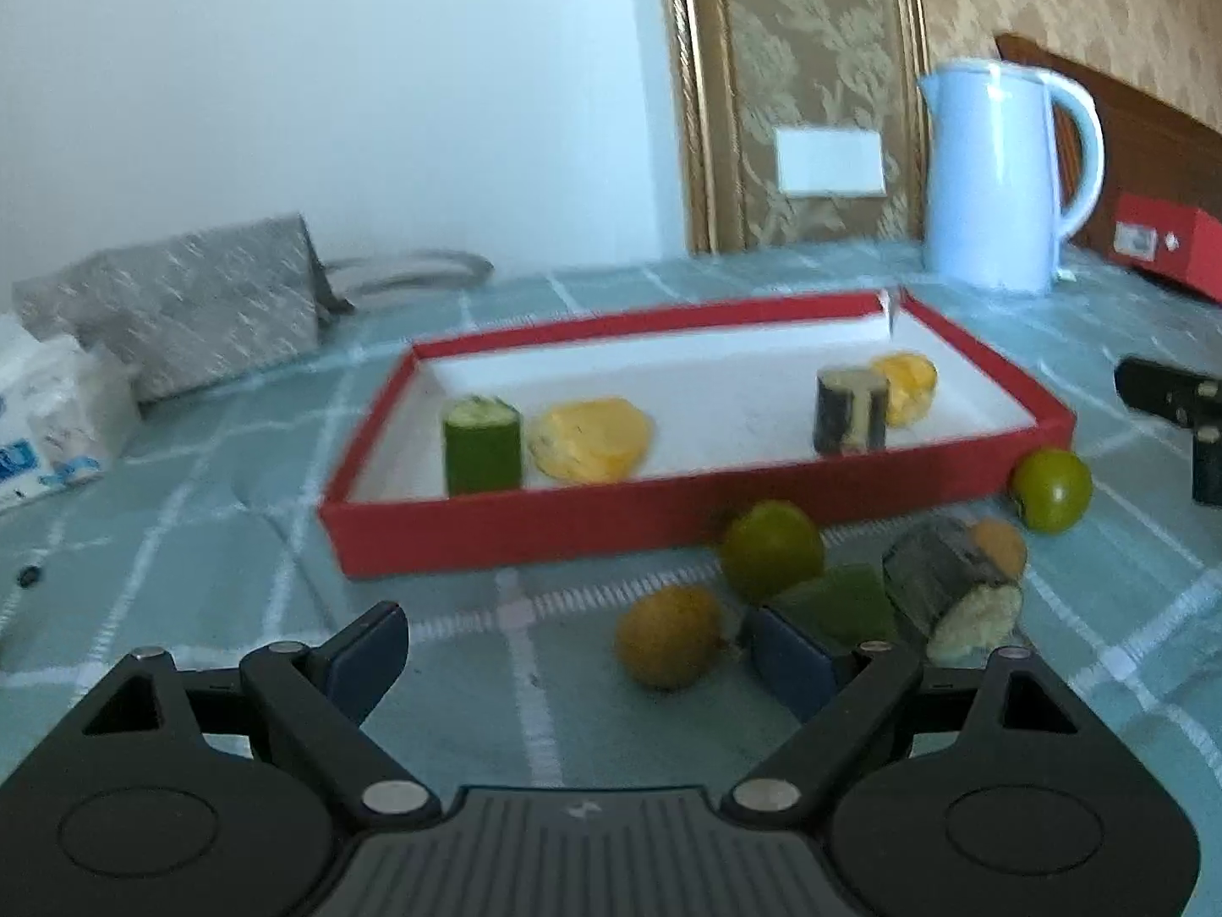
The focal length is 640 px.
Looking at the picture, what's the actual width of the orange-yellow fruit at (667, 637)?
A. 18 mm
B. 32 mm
B. 32 mm

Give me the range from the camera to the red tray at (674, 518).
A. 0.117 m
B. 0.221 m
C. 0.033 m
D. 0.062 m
B. 0.221 m

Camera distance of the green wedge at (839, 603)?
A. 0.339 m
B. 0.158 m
B. 0.158 m

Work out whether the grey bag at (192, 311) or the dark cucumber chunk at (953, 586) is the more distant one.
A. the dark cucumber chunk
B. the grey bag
B. the grey bag

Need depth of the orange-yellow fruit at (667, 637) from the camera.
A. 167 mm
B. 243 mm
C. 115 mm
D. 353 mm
A. 167 mm

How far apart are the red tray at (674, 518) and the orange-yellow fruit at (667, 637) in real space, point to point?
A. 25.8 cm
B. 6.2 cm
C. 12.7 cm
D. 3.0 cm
B. 6.2 cm

